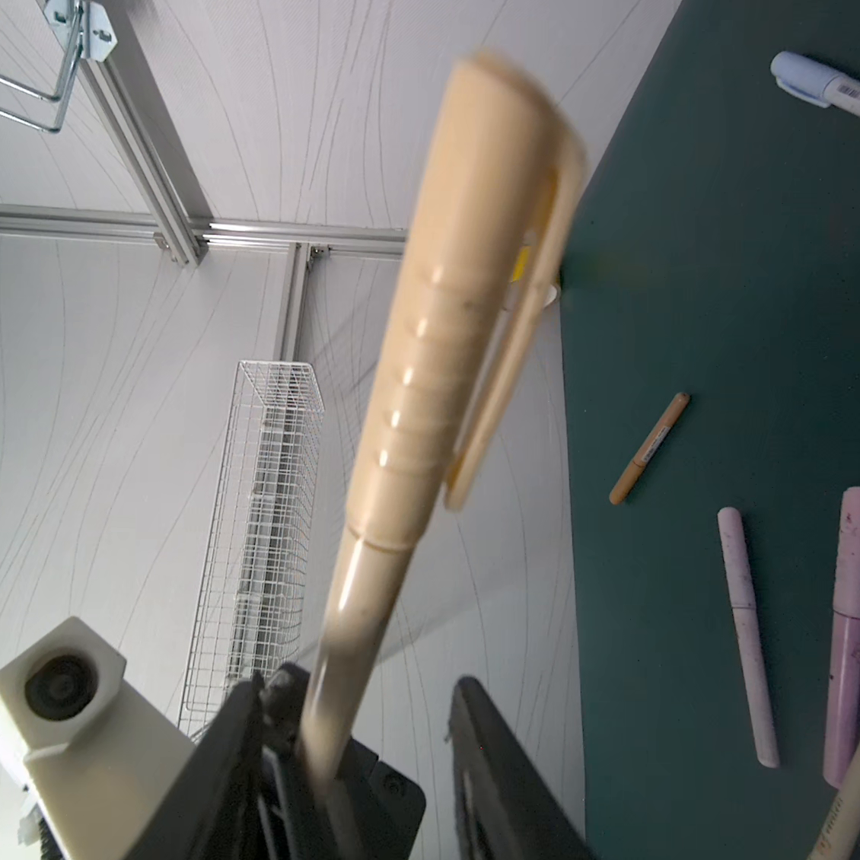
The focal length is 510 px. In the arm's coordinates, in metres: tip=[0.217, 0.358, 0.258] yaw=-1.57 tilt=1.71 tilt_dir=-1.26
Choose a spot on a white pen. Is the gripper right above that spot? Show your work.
White pen: at (820, 84)
Going straight down, the gripper lands at: (351, 705)
Error right in the picture ≈ 0.324 m
Error up in the picture ≈ -0.027 m (measured in the arm's xy plane; from this camera angle, the point appears above the landing spot)
Picture right, in the arm's axes = (cos(yaw), sin(yaw)) = (cos(-1.57), sin(-1.57)) = (0.001, -1.000)
Picture up, in the arm's axes = (-sin(yaw), cos(yaw)) = (1.000, 0.001)
Move = error right × picture right + error up × picture up = 0.324 × (0.001, -1.000) + (-0.027) × (1.000, 0.001) = (-0.027, -0.324) m
New position = tip + move = (0.217, 0.358) + (-0.027, -0.324) = (0.190, 0.034) m
Length of the move = √((-0.027)² + (-0.324)²) = 0.325 m
Lined up (within 0.02 m)? 0.325 ≥ 0.02, so no
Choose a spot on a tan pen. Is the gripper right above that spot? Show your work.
Tan pen: at (683, 398)
Going straight down, the gripper lands at: (351, 705)
Error right in the picture ≈ 0.297 m
Error up in the picture ≈ 0.171 m
Picture right, in the arm's axes = (cos(yaw), sin(yaw)) = (cos(-1.57), sin(-1.57)) = (0.001, -1.000)
Picture up, in the arm's axes = (-sin(yaw), cos(yaw)) = (1.000, 0.001)
Move = error right × picture right + error up × picture up = 0.297 × (0.001, -1.000) + 0.171 × (1.000, 0.001) = (0.171, -0.297) m
New position = tip + move = (0.217, 0.358) + (0.171, -0.297) = (0.388, 0.061) m
Length of the move = √(0.171² + (-0.297)²) = 0.343 m
Lined up (within 0.02 m)? 0.343 ≥ 0.02, so no
